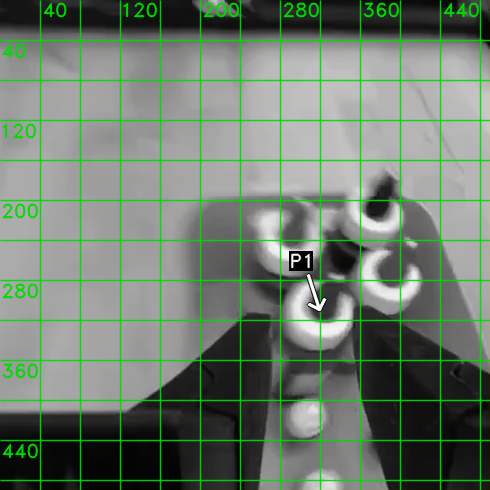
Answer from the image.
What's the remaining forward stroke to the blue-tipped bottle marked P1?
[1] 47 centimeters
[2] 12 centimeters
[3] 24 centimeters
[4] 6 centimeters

4

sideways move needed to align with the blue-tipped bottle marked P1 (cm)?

1 centimeter to the right

